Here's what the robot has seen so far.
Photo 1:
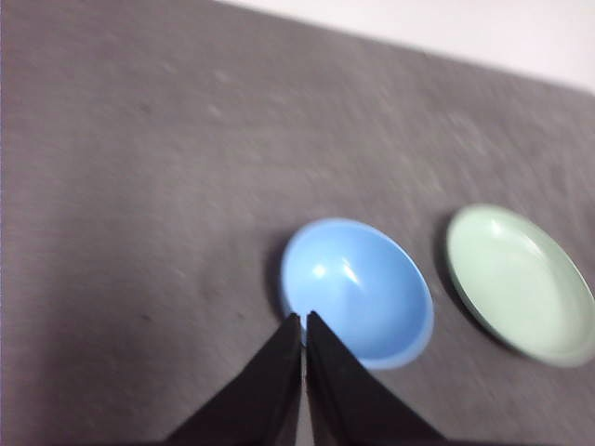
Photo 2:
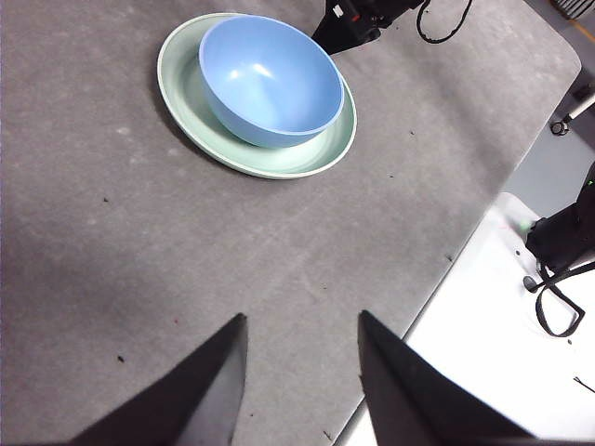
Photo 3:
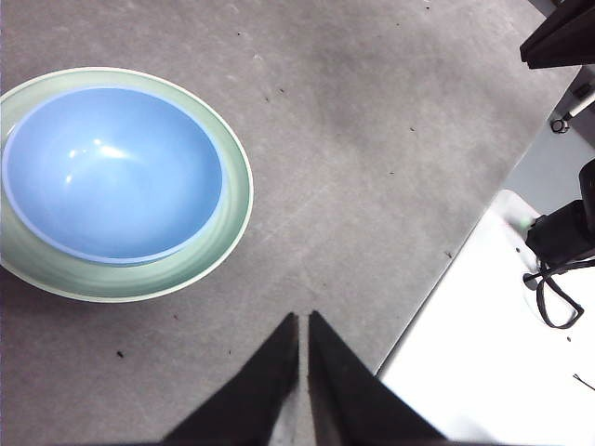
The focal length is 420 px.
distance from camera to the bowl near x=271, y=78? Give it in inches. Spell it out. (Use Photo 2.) eighteen inches
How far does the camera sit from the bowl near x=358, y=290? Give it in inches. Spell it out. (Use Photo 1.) sixteen inches
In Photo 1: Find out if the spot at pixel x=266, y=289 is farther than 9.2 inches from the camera yes
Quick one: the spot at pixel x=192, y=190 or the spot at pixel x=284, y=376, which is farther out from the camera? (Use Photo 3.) the spot at pixel x=192, y=190
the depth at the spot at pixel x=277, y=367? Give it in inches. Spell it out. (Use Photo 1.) four inches
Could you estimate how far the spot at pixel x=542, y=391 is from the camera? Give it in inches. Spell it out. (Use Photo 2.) sixteen inches
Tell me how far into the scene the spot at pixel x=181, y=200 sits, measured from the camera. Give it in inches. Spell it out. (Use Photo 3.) thirteen inches
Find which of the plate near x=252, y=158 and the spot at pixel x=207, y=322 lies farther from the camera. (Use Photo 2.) the plate near x=252, y=158
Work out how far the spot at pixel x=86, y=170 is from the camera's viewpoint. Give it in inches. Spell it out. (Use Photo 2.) thirteen inches
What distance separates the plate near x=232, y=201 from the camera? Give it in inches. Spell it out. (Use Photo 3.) thirteen inches
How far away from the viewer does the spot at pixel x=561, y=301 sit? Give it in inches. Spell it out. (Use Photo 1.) twenty inches
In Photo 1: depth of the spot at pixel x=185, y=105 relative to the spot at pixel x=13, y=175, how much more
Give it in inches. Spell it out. five inches
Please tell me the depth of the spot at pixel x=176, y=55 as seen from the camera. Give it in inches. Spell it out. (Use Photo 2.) sixteen inches
